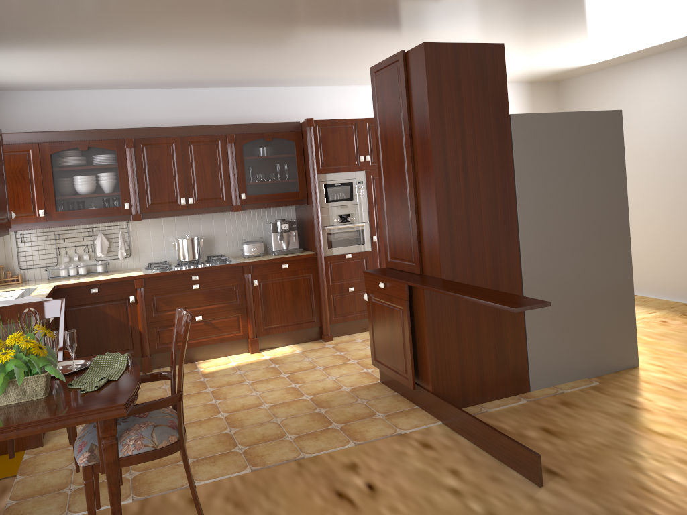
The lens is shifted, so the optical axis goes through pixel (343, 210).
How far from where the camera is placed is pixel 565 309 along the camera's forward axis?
384 centimetres

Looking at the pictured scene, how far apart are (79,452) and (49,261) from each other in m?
3.54

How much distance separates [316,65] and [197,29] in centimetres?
151

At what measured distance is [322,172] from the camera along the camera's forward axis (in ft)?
17.9

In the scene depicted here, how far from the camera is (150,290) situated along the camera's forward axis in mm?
4923

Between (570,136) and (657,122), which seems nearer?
(570,136)

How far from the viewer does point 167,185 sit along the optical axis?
5.08 m

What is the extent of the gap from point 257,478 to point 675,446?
6.71 feet

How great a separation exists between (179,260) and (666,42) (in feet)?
15.6

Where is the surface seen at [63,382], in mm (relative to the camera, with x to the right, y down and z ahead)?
(-1021, 629, 2163)

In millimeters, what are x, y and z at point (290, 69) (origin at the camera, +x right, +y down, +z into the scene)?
(-456, -1218, 5131)

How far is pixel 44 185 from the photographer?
187 inches

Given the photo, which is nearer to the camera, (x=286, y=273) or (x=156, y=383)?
(x=156, y=383)

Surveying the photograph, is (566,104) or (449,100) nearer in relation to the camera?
(449,100)

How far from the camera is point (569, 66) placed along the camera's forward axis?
6114 millimetres

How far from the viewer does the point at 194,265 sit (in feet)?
16.6

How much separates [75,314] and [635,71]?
5.79 metres

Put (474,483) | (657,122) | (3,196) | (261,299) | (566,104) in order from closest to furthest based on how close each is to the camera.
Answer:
(474,483), (3,196), (261,299), (657,122), (566,104)

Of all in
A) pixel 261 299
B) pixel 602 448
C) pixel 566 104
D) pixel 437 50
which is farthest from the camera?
pixel 566 104

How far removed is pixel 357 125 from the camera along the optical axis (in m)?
5.59

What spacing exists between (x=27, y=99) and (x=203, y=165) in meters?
1.60

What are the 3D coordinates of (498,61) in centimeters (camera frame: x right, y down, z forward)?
(95, -91, 364)

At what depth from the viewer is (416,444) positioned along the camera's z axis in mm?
3138
